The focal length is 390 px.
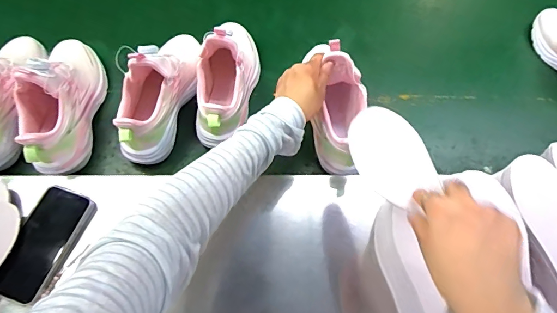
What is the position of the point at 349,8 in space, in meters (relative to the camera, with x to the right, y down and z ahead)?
(0.152, -0.317, 0.799)

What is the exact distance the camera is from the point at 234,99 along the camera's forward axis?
1.970 ft

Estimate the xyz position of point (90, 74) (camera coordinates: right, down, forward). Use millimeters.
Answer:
(-319, -141, 656)

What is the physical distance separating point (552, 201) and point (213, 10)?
65.7cm

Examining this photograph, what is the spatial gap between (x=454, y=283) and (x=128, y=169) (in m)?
0.506

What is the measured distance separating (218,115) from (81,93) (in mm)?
238

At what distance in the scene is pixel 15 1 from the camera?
739 mm

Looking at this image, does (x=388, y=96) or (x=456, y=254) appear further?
(x=388, y=96)

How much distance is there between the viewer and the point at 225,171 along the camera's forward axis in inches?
18.27

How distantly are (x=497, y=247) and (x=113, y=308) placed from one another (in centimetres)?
30.9

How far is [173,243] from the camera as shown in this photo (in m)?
0.408

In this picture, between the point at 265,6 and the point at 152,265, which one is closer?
the point at 152,265

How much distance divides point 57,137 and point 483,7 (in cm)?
86.4

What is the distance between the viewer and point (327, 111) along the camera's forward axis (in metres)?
0.576

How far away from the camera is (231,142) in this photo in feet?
1.571

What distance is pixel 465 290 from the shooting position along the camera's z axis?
0.300 m

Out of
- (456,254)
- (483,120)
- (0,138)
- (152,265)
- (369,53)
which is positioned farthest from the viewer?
(369,53)

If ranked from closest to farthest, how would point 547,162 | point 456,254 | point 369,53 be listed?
point 456,254 → point 547,162 → point 369,53

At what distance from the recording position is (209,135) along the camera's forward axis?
2.067ft

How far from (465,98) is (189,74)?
50.0 centimetres

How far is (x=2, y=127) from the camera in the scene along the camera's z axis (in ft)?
1.970

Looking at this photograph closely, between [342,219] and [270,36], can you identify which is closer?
[342,219]

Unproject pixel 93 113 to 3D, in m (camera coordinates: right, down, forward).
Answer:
(-0.308, -0.073, 0.649)
